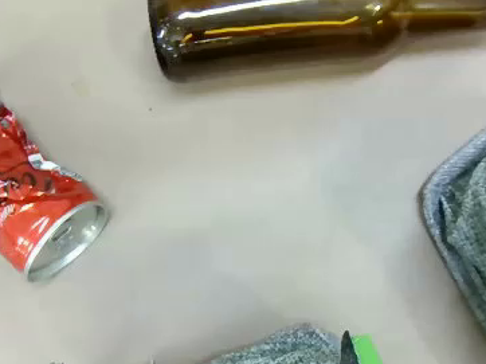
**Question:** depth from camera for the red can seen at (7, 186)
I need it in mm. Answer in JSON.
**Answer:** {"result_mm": 206}

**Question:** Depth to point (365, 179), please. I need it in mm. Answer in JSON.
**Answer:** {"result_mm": 247}

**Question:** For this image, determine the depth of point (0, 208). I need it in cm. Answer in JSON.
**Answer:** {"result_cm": 20.3}

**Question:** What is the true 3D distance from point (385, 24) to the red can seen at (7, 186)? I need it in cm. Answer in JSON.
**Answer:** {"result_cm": 19.2}

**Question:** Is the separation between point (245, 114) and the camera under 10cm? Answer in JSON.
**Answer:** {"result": false}

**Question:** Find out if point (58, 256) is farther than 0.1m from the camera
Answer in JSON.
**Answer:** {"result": true}

